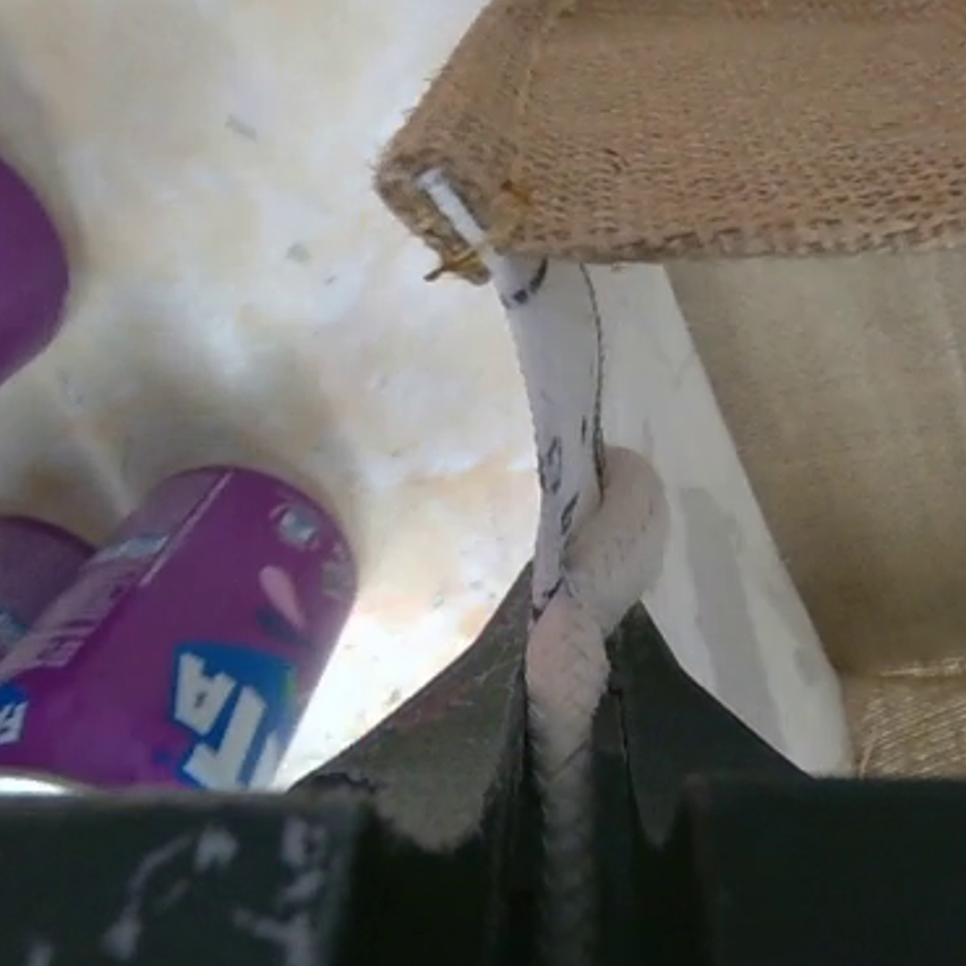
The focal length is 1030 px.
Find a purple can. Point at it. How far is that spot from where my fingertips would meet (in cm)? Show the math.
Where the fingertips would meet: pixel (584, 604), depth ≈ 14.9 cm
Purple can: pixel (173, 667), depth ≈ 21.1 cm
Ahead = object depth - fingertip depth = 21.1 - 14.9 = 6.2 cm
Right of the fingertips ≈ -8.7 cm
Down from the fingertips ≈ 2.2 cm
Distance = sqrt(ahead^2 + right^2 + down^2) = sqrt(6.2^2 + (-8.7)^2 + 2.2^2) = 10.9 cm
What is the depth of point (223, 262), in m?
0.254
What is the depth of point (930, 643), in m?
0.292
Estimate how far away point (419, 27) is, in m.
0.225
